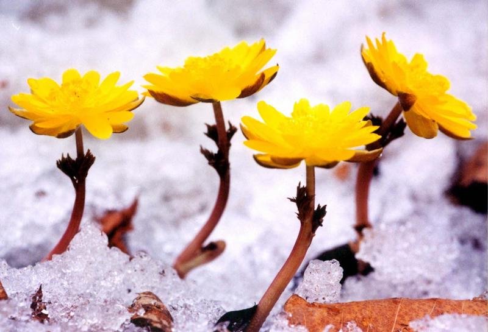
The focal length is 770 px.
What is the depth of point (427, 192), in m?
0.307
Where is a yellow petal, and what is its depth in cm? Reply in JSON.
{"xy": [272, 163], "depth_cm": 17.6}
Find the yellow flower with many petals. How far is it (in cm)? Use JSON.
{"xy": [309, 136], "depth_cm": 17.8}
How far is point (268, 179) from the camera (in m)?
0.322
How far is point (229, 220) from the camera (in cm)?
29.9
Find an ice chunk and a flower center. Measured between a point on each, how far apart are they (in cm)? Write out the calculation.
Ice chunk: pixel (321, 281), depth ≈ 20.3 cm
Flower center: pixel (209, 66), depth ≈ 19.8 cm
Offset across the image ≈ 6.3 cm
Depth offset = 20.3 - 19.8 = 0.5 cm
Total distance = √(offset across the image² + depth offset²) = √(6.3² + 0.5²) = 6.3 cm
